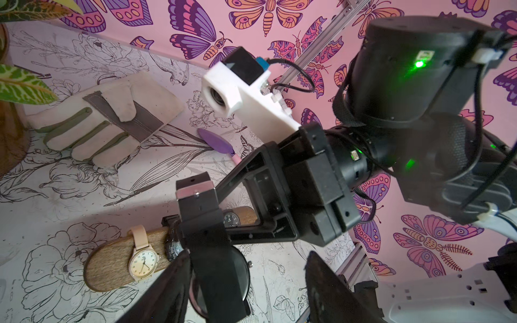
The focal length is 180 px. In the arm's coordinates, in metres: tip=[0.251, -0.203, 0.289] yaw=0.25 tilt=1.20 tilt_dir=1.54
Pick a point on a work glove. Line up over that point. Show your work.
Work glove: pixel (101, 122)
Going straight down, the gripper lands at: (235, 264)
Gap right in the picture ≈ -0.150 m
Gap up in the picture ≈ 0.234 m
Picture right, in the arm's axes = (cos(yaw), sin(yaw)) = (cos(0.25), sin(0.25)) = (0.969, 0.247)
Picture up, in the arm's axes = (-sin(yaw), cos(yaw)) = (-0.247, 0.969)
Move = gap right · picture right + gap up · picture up = -0.150 · (0.969, 0.247) + 0.234 · (-0.247, 0.969) = (-0.203, 0.190) m
Target = tip + move = (0.251, -0.203) + (-0.203, 0.190) = (0.048, -0.013) m
Length of the move = √((-0.203)² + 0.190²) = 0.278 m
Already lined up (within 0.02 m)? 0.278 ≥ 0.02, so no
